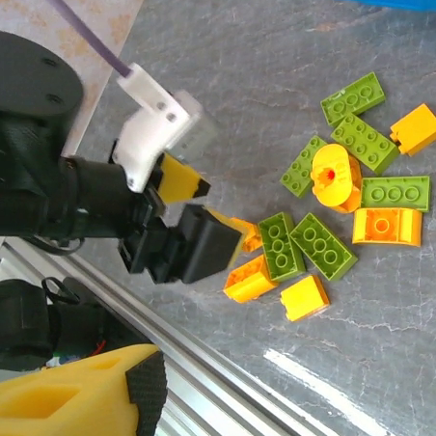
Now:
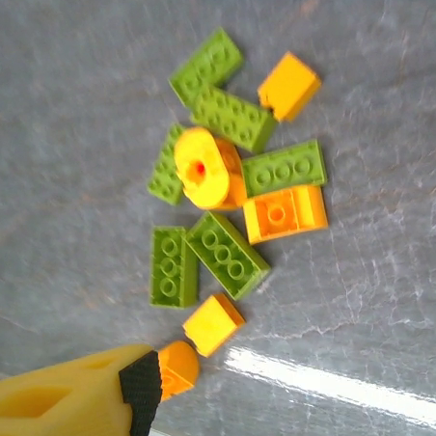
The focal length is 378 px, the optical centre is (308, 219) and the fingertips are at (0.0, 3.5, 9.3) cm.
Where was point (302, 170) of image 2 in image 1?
[410, 196]
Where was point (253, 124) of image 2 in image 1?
[381, 152]
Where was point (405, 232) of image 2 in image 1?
out of view
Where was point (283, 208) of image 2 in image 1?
[388, 222]
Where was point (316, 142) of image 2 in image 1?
[428, 177]
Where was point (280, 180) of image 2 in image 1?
[390, 200]
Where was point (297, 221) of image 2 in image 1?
[397, 235]
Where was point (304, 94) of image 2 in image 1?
[428, 137]
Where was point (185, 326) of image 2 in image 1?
[282, 293]
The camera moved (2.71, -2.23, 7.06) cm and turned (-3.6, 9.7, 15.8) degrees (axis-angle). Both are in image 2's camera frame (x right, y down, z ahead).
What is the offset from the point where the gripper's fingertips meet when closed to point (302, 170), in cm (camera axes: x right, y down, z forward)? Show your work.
Match in image 1: (410, 196)
Lens distortion: small
Without the rotation = (410, 196) rotated by (3.6, -9.7, -15.8) degrees = (332, 156)
Parallax in x = 332 - 302 = 30 px
Pixels from centre = 332 - 308 = 24 px
Depth = (focal length × move right - pixels from centre × move ahead) / parallax = (378 × 2.71 - 24 × 7.06) / 30 = (1024.38 - 169.44) / 30 = 854.94 / 30 = 28.5 cm
Right of the camera = (x - centre x) × depth / focal length = (302 - 308) × 28.5 / 378 = -0.5 cm
Down from the camera = (y - centre y) × depth / focal length = (170 - 219) × 28.5 / 378 = -3.7 cm
Offset = (right, down, depth) - fingertips = (-0.5, -3.7, 28.5) - (0.0, 3.5, 9.3) = (-0.5, -7.2, 19.2) cm
Between the fingers? no
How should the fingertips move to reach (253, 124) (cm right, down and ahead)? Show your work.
Match in image 1: (381, 152)
Lens distortion: small
Without the rotation = (381, 152) rotated by (3.6, -9.7, -15.8) degrees = (293, 120)
Parallax in x = 293 - 253 = 40 px
Pixels from centre = 293 - 308 = -15 px
Depth = (focal length × move right - pixels from centre × move ahead) / parallax = (378 × 2.71 - (-15) × 7.06) / 40 = (1024.38 - (-105.9)) / 40 = 1130.28 / 40 = 28.3 cm
Right of the camera = (x - centre x) × depth / focal length = (253 - 308) × 28.3 / 378 = -4.1 cm
Down from the camera = (y - centre y) × depth / focal length = (124 - 219) × 28.3 / 378 = -7.1 cm
Offset = (right, down, depth) - fingertips = (-4.1, -7.1, 28.3) - (0.0, 3.5, 9.3) = (-4.1, -10.6, 19.0) cm
Between the fingers? no
